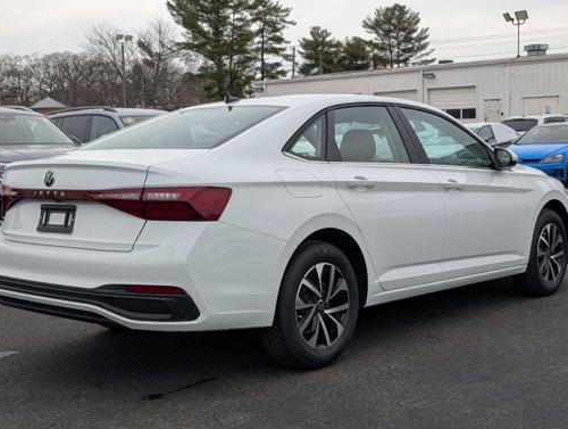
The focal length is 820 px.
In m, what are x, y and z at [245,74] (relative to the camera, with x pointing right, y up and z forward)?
(-3.17, 11.63, 68.06)

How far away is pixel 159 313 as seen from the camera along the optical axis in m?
4.05

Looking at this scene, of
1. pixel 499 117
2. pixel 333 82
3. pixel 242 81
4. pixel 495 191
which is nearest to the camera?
pixel 495 191

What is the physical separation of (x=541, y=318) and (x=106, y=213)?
336 cm

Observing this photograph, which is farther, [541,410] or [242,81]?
[242,81]

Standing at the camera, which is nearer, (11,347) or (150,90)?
(11,347)

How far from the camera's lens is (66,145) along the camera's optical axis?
407 inches

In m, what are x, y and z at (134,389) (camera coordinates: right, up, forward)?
(-0.81, -0.95, 4.44)

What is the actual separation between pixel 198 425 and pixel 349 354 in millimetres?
1416

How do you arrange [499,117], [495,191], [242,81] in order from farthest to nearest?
1. [242,81]
2. [499,117]
3. [495,191]

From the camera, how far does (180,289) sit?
3995 millimetres

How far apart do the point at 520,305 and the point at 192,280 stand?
335 centimetres

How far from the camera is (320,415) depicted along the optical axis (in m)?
3.97

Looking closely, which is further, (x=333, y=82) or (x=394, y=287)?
(x=333, y=82)

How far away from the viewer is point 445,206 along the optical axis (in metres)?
5.55

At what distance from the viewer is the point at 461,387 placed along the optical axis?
4.35m

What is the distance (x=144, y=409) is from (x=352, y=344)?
164 cm

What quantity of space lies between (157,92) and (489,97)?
3984 cm

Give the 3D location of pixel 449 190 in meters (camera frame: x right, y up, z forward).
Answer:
(1.14, 0.16, 5.63)

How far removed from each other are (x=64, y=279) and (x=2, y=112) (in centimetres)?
699

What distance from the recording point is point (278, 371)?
15.4 feet

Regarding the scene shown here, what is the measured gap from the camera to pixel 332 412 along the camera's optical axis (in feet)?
13.2

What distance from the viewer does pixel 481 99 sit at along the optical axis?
41083 millimetres
